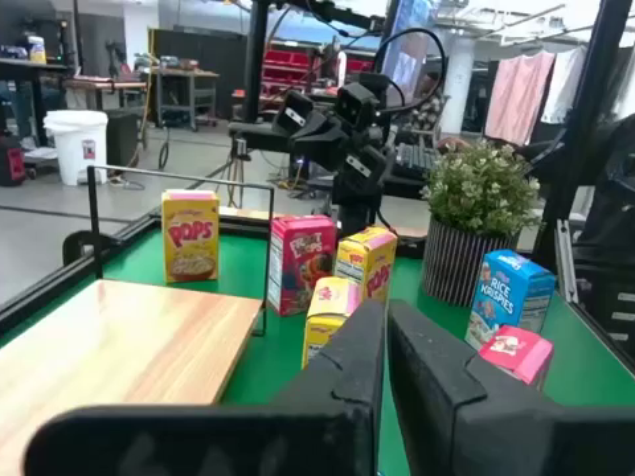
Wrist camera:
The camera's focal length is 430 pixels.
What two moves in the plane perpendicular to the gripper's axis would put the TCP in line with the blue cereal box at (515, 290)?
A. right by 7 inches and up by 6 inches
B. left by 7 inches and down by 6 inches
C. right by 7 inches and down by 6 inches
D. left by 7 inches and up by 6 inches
C.
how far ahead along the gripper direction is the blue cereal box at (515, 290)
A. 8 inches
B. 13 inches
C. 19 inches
B.
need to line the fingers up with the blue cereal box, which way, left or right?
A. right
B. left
A.
